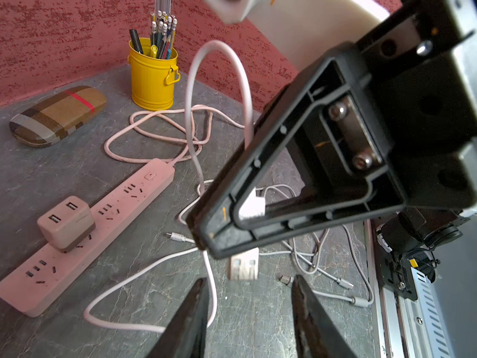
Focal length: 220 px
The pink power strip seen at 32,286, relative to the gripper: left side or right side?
left
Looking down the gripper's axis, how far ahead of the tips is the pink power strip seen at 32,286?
8.0 cm
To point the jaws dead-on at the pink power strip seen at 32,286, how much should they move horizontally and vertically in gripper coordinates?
left by 21.8 cm / down by 11.3 cm
